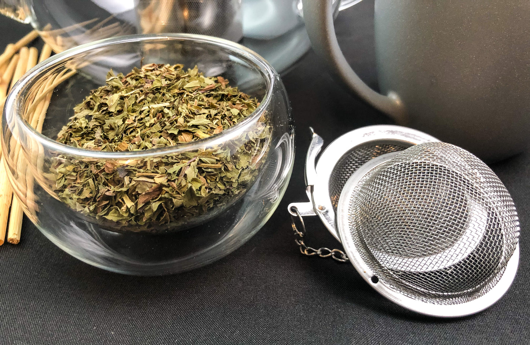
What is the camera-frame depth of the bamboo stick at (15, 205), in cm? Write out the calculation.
Opposite edges: (26, 47), (7, 240)
True size parallel to the image plane ~ 6.3 cm
Size in the image = sqrt((26 - 7)**2 + (240 - 47)**2) = 194 px
Focal length ~ 340 px
Distance from the camera = focal length * true size / size in the image = 340 * 6.3 / 194 = 11.0 cm
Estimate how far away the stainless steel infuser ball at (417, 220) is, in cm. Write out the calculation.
Opposite edges: (289, 213), (517, 213)
True size parallel to the image plane ~ 6.7 cm
Size in the image = 517 - 289 = 228 px
Distance from the camera = focal length * true size / size in the image = 340 * 6.7 / 228 = 10.0 cm
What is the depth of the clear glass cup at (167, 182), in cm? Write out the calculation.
Opposite edges: (1, 151), (294, 151)
True size parallel to the image plane ~ 8.1 cm
Size in the image = 294 - 1 = 293 px
Distance from the camera = focal length * true size / size in the image = 340 * 8.1 / 293 = 9.4 cm
